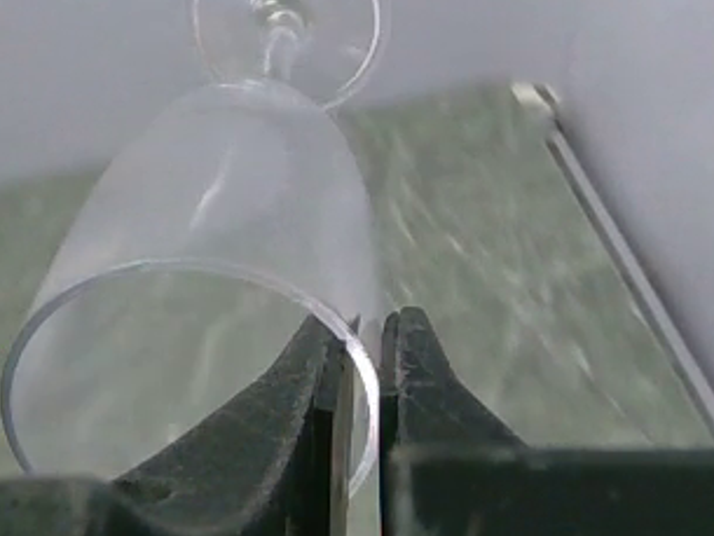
Tell me how far into the scene the surface at (654, 473) sits, measured from the camera. Give it in inches. Just the number.
1.4

Tell me how far into the scene the surface at (708, 303) sits, measured from the camera. Give it in inches. Just the number.
26.6

Tell me how far into the scene the surface at (99, 335) sits, measured from the camera. Give it in inches. Just the number.
6.4

Tell me how far into the scene the surface at (640, 118) sits, measured from the camera. Give it in inches. Just the number.
28.0

Tell me how far into the scene the surface at (40, 373) sits, measured from the camera. Give it in inches. Just the number.
6.0

